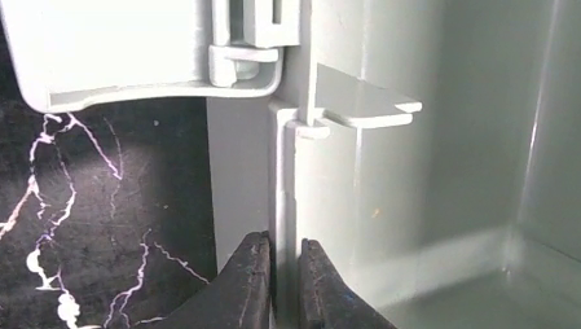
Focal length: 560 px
How far away does point 516,185 sit from the point where this was shot?
(A) 11.4 inches
(B) 7.7 inches
(C) 3.5 inches
(D) 5.2 inches
Answer:
A
need distance point 527,117 to point 505,214
(A) 4.0 inches
(B) 1.0 inches
(C) 2.0 inches
(D) 7.9 inches
Answer:
C
Along the viewing direction, how far away is point 56,257?
(A) 16.5 inches
(B) 8.8 inches
Answer:
B
Estimate the camera's range to point 505,214.
(A) 7.9 inches
(B) 16.8 inches
(C) 24.6 inches
(D) 11.5 inches
Answer:
D
Can you tell how far point 379,79 is from the camera?
(A) 9.6 inches
(B) 14.0 inches
Answer:
A
what depth is point 17,299 at
(A) 8.8 inches
(B) 2.8 inches
(C) 5.0 inches
Answer:
A
Say the depth of point 312,1.
(A) 4.5 inches
(B) 20.4 inches
(C) 2.1 inches
(D) 9.6 inches
Answer:
A
